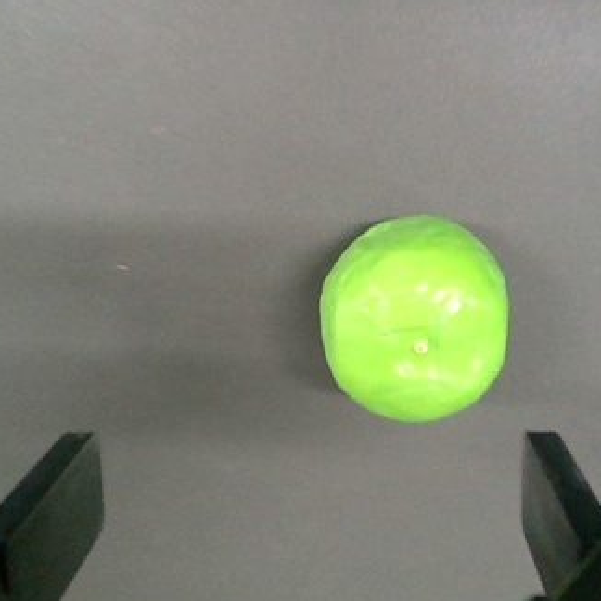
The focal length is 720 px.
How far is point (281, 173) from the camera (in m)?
0.311
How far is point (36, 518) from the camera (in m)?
0.122
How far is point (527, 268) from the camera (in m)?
0.315
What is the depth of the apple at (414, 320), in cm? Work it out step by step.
Physical span ≈ 7.4 cm
Edge pixels: (414, 216), (414, 421)
Span in the image = 421 − 216 = 205 px
Depth = focal length × physical span / span in the image = 720 × 7.4 / 205 = 26.0 cm
